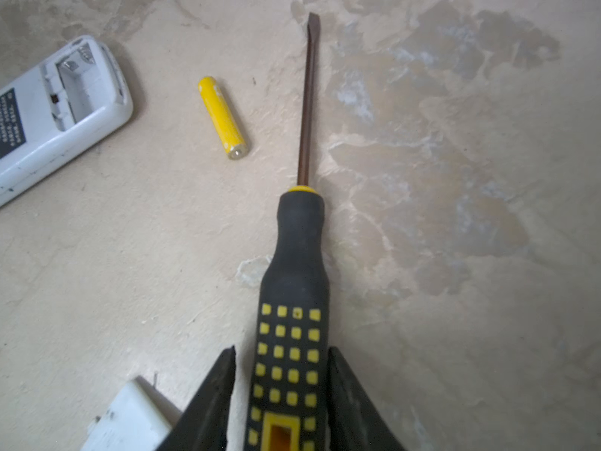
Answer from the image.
Q1. how far away is the point at column 524, row 410 from the black-and-yellow screwdriver at column 293, row 273
In meters, please.
A1. 0.090 m

Q2. camera to the point at column 502, row 246 distance pls
In meters, please.
A2. 0.105 m

Q3. Depth to the black-and-yellow screwdriver at column 293, row 273, please. In meters, please.
A3. 0.087 m

Q4. Tell me the distance between the camera and the point at column 12, row 166. In meters, please.
A4. 0.114 m

Q5. Kindly provide the distance between the point at column 76, row 418 and the point at column 159, row 388. In meters, please.
A5. 0.040 m

Q6. What distance is the point at column 76, row 418 from the camera at (meters)?
A6. 0.103 m

